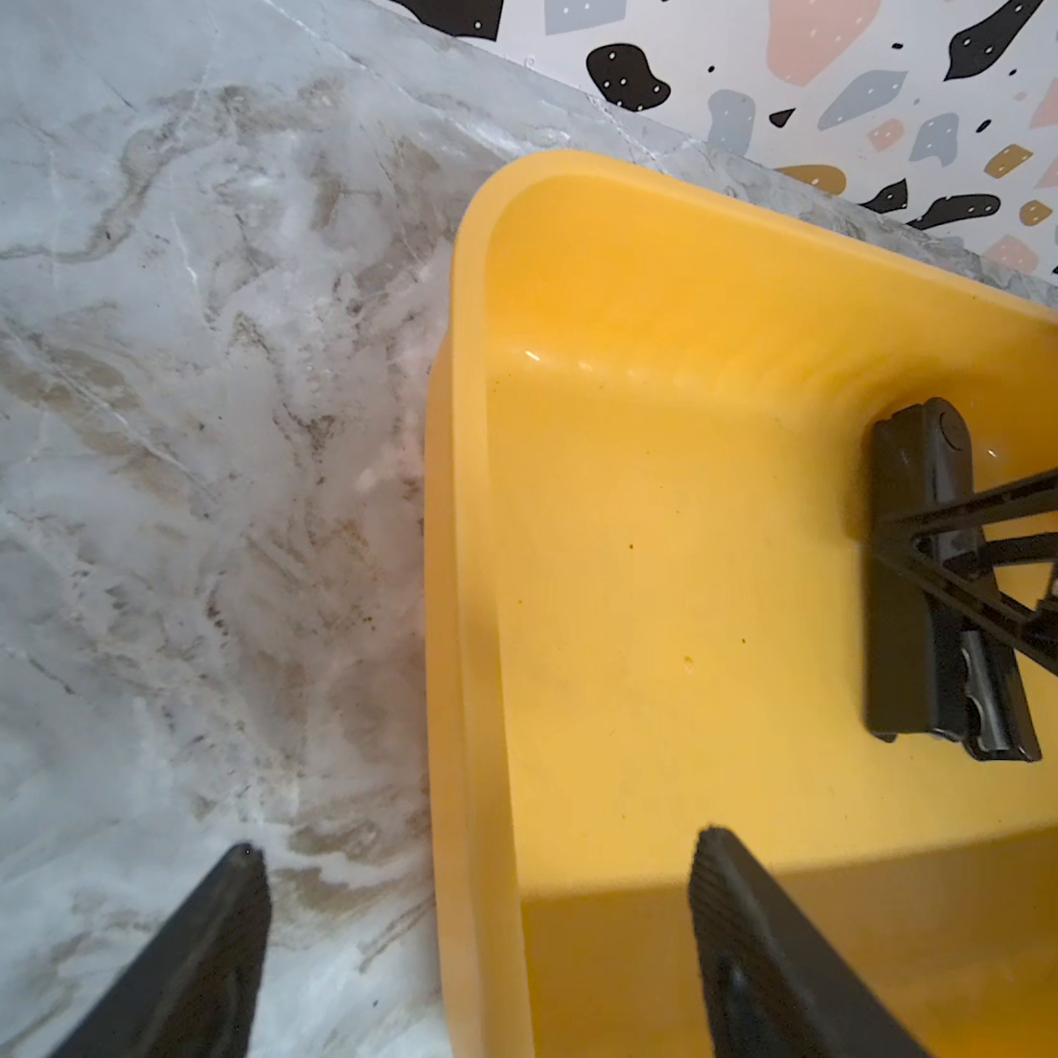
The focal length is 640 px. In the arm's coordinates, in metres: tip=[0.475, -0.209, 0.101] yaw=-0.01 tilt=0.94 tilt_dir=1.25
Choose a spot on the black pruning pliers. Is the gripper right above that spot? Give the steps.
Black pruning pliers: pixel (919, 467)
Spot straight below the gripper: (342, 841)
Error right in the picture ~ 0.212 m
Error up in the picture ~ 0.123 m
Picture right, in the arm's axes = (cos(yaw), sin(yaw)) = (cos(-0.01), sin(-0.01)) = (1.000, -0.010)
Picture up, in the arm's axes = (-sin(yaw), cos(yaw)) = (0.010, 1.000)
Move = error right * picture right + error up * picture up = 0.212 * (1.000, -0.010) + 0.123 * (0.010, 1.000) = (0.213, 0.121) m
Goal = tip + move = (0.475, -0.209) + (0.213, 0.121) = (0.688, -0.088) m
Length of the move = sqrt(0.213**2 + 0.121**2) = 0.245 m
Lined up (within 0.02 m)? 0.245 >= 0.02, so no
